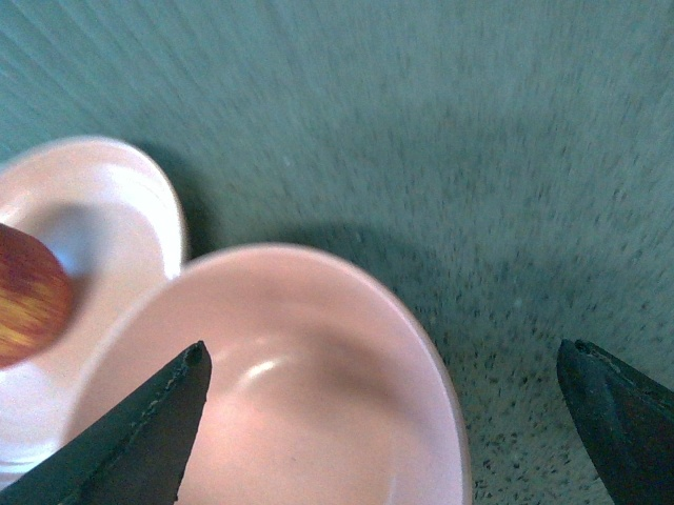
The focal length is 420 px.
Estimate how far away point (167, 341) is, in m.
0.165
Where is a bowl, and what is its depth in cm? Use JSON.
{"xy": [349, 347], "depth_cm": 17.3}
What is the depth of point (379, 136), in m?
0.220
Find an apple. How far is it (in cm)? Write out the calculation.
Pixel: (26, 300)
Opposite edges: (36, 239), (36, 354)
Span in the image = 354 − 239 = 115 px
True span ≈ 5.9 cm
Depth = focal length × true span / span in the image = 420 × 5.9 / 115 = 21.5 cm
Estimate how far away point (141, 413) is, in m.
0.074
